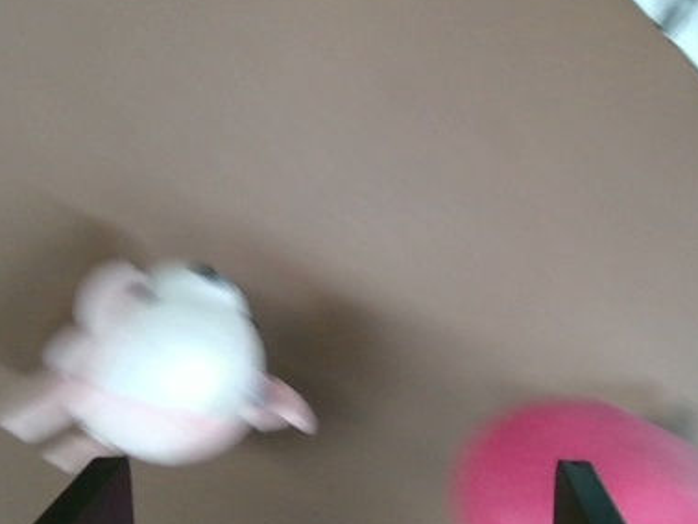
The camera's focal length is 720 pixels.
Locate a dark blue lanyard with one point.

The camera can't see the dark blue lanyard from here.

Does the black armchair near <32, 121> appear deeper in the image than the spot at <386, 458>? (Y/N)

I can't spot any black armchair.

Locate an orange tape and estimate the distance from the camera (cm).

This photo doesn't show any orange tape.

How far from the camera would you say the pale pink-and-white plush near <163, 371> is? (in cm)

The depth is 38.2 cm.

